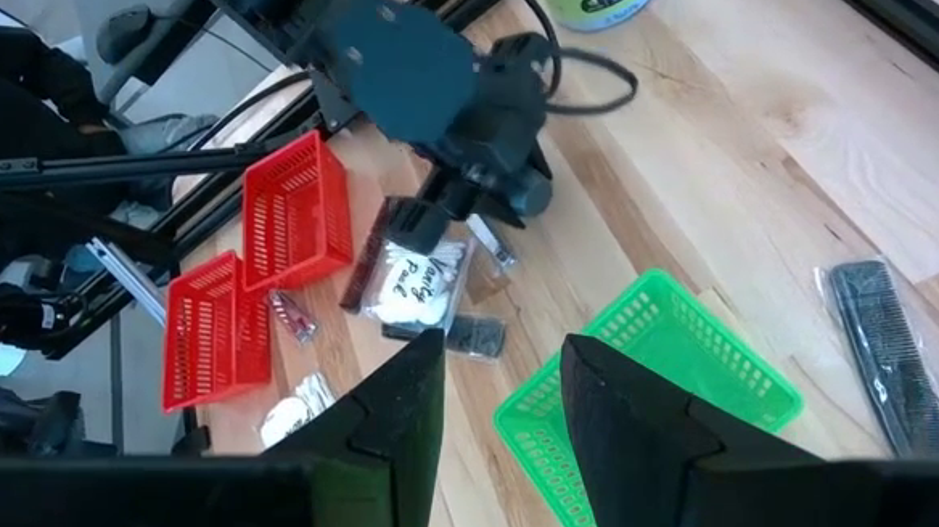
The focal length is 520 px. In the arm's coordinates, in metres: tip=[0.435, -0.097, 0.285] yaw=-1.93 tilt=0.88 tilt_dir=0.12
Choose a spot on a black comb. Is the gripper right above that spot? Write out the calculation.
Black comb: at (888, 347)
Spot straight below the gripper: (685, 435)
Gap right in the picture: about 0.119 m
Gap up in the picture: about 0.045 m
Picture right, in the arm's axes = (cos(yaw), sin(yaw)) = (cos(-1.93), sin(-1.93)) = (-0.352, -0.936)
Picture up, in the arm's axes = (-sin(yaw), cos(yaw)) = (0.936, -0.352)
Move = gap right * picture right + gap up * picture up = 0.119 * (-0.352, -0.936) + 0.045 * (0.936, -0.352) = (0.000, -0.127) m
Goal = tip + move = (0.435, -0.097) + (0.000, -0.127) = (0.435, -0.224) m
Distance to move = sqrt(0.000^2 + (-0.127)^2) = 0.127 m
Lined up (within 0.02 m)? 0.127 >= 0.02, so no
